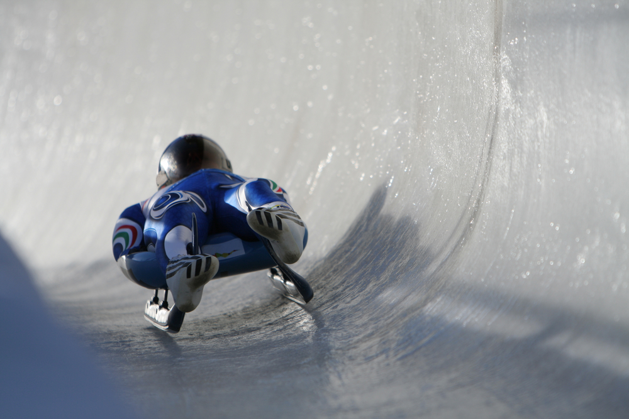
Relative to the camera, the blue racing suit at (197, 199) sits at a depth of 2.35 m.
Of the two, the white luge bootie at (280, 230) and the helmet at (190, 158), the farther is the helmet.
From where the picture was taken, the athlete in blue suit at (212, 210) is about 2.39 m away.
The estimated distance from the athlete in blue suit at (212, 210) to the white luge bootie at (280, 230) is 0.42 m.
Along the camera's viewing axis, the spot at (438, 63) is 2.83 m out.
